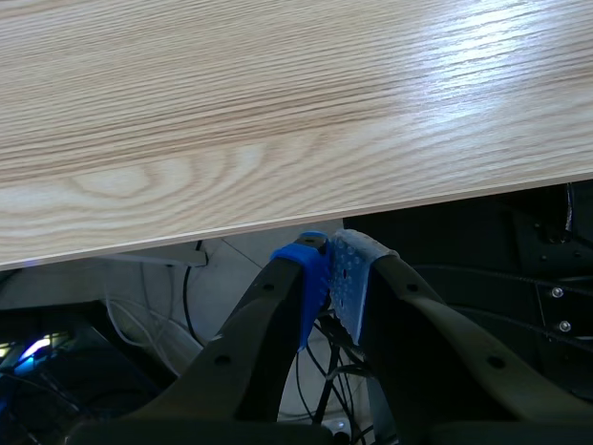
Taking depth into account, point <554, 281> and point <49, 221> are 38.5 centimeters apart.
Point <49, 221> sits 16.6 centimeters from the camera.
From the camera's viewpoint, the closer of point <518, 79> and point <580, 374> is point <518, 79>.
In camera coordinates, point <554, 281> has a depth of 33.3 centimeters.
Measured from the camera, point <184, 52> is 16.9 centimeters away.
